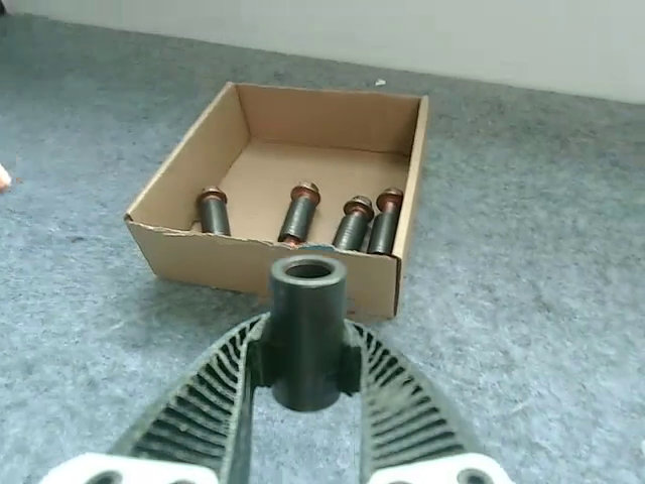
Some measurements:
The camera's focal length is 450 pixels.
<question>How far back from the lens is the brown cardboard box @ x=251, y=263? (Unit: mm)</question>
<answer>246</answer>
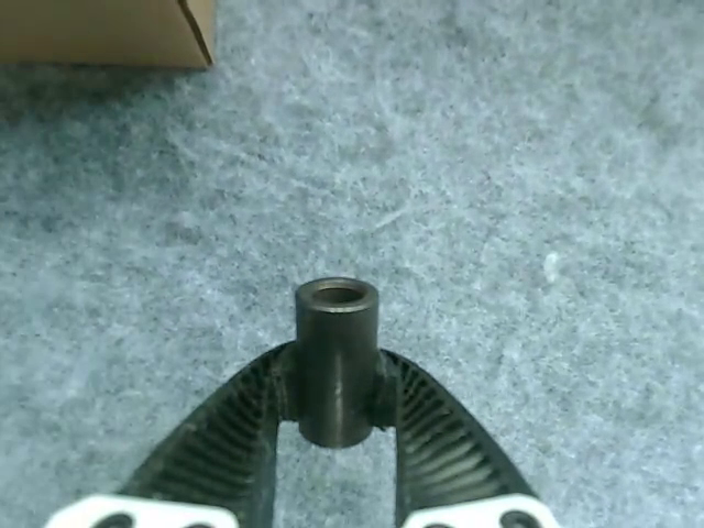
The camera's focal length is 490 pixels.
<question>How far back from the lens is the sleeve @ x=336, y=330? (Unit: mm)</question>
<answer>103</answer>
